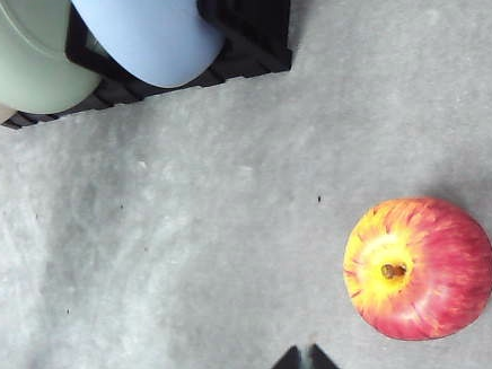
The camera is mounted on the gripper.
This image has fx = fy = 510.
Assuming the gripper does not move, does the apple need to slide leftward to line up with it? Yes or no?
yes
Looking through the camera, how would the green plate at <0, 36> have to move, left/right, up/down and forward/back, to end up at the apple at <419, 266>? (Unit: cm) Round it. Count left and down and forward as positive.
-26, 16, -12
